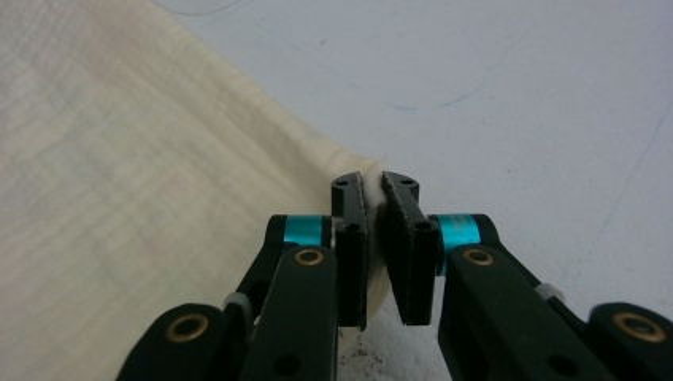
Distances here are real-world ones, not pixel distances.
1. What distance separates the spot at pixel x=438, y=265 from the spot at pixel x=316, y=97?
10.6 centimeters
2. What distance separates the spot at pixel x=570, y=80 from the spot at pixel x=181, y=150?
18.1 centimeters
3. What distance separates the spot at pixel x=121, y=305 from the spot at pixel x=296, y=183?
7.1 centimeters
